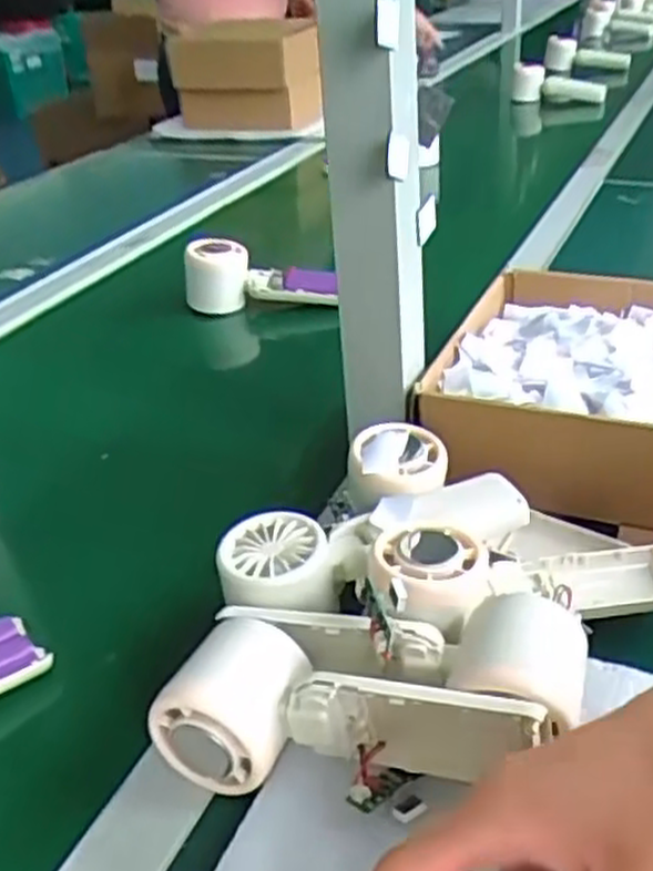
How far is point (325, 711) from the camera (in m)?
0.337
